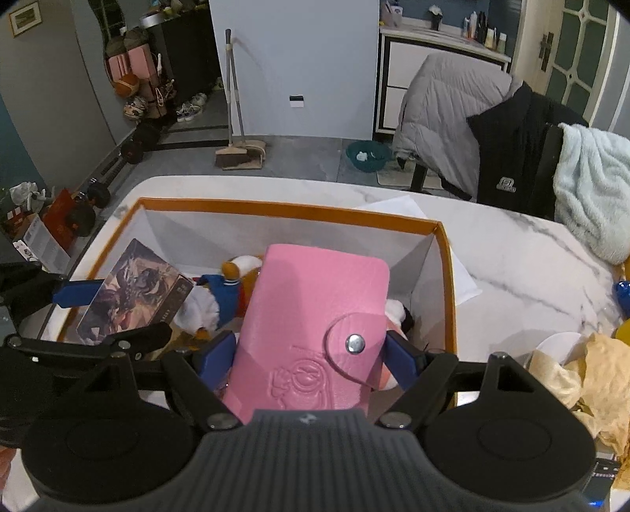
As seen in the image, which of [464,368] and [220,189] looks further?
[220,189]

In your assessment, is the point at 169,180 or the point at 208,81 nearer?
the point at 169,180

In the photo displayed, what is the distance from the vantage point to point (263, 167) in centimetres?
171.4

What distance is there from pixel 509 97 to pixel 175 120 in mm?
2789

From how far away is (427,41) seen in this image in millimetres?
1206

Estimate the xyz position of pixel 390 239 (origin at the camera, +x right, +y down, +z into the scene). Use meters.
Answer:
(0.069, -0.023, 0.260)

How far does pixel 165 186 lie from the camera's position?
0.476 meters

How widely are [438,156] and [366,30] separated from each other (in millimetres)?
1120

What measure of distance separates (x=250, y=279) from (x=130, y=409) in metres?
0.209

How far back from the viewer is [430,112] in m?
0.669

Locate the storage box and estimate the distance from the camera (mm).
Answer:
[284,208], 256 mm

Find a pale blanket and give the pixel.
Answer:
(591, 184)

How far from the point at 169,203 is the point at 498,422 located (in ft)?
1.010

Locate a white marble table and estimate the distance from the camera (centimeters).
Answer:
(512,252), 36.1 centimeters

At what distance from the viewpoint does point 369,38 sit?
4.141 feet

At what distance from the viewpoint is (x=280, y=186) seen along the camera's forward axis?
0.454 metres

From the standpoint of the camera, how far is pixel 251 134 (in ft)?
6.242

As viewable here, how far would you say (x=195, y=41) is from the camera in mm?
2194

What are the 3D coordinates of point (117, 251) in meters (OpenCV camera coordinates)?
(-0.196, -0.013, 0.243)

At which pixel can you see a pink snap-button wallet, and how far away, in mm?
[315, 315], 122 mm

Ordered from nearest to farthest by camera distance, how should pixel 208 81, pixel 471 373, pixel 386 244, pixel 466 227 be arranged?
1. pixel 471 373
2. pixel 386 244
3. pixel 466 227
4. pixel 208 81
